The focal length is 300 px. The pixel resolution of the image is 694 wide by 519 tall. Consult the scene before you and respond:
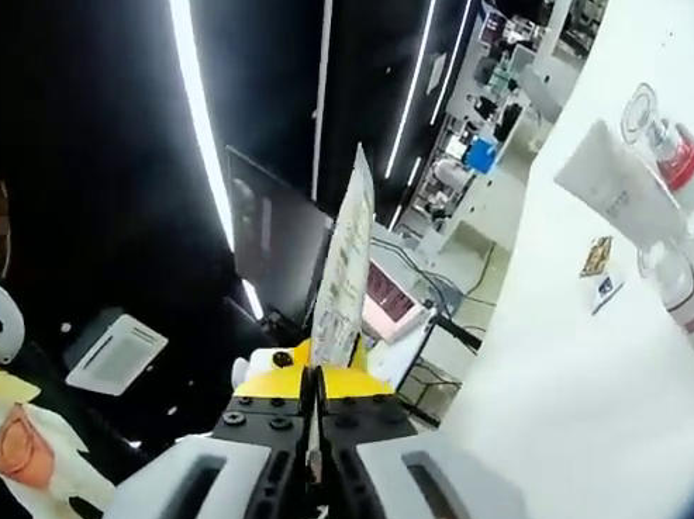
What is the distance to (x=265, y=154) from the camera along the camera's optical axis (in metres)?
2.873

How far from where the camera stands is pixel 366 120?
3973 mm

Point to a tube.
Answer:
[613, 186]

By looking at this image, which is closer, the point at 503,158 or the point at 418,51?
the point at 503,158

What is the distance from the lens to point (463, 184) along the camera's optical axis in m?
4.235

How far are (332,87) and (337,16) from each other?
880 mm

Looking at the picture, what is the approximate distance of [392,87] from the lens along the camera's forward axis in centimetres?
395.0

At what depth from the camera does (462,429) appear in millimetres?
432

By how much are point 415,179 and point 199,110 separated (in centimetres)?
499.7

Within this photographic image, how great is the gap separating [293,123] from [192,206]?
1397 millimetres

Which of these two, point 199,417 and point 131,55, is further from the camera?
point 199,417

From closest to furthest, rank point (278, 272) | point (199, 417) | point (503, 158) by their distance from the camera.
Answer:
point (278, 272) → point (503, 158) → point (199, 417)

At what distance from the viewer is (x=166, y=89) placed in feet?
4.949

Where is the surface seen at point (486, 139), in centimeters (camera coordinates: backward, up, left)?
(-253.1, 113.1, -140.1)

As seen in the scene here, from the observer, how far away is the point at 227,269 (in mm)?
3295

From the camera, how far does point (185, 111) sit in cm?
173.1

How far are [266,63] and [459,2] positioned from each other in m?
4.532

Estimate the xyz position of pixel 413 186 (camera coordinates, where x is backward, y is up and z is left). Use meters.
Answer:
(-5.928, 1.486, -1.387)
